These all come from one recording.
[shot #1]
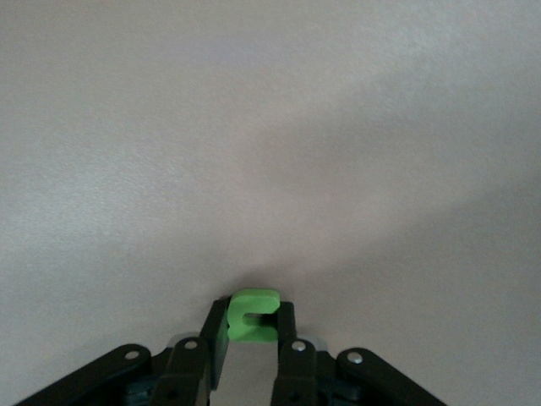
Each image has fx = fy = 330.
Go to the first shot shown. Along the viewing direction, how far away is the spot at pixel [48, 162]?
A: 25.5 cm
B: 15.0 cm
B: 15.0 cm
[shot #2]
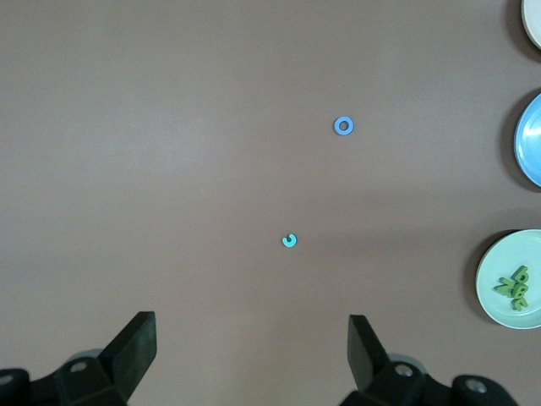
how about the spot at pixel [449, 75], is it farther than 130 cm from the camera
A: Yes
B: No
B: No
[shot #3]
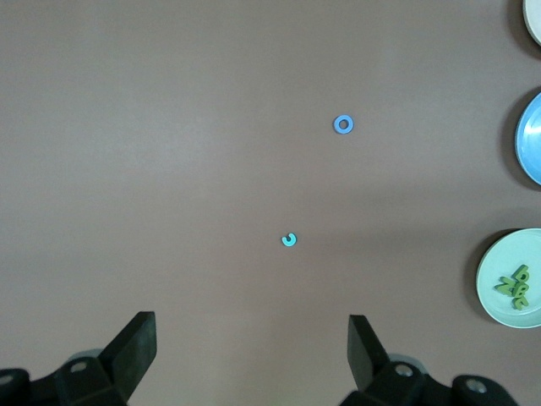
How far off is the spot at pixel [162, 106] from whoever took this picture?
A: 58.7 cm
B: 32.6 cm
A: 58.7 cm
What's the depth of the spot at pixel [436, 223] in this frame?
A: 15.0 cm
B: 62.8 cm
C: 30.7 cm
B: 62.8 cm
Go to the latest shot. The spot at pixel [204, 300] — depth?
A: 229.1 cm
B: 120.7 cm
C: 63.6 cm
C: 63.6 cm
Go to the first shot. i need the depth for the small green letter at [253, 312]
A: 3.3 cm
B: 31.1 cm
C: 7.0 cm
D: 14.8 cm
D: 14.8 cm
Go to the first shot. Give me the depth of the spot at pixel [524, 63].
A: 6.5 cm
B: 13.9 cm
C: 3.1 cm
B: 13.9 cm
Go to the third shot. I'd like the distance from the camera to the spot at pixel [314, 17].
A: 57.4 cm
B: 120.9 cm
A: 57.4 cm
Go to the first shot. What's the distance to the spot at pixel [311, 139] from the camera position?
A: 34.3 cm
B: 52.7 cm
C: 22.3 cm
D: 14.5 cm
D: 14.5 cm
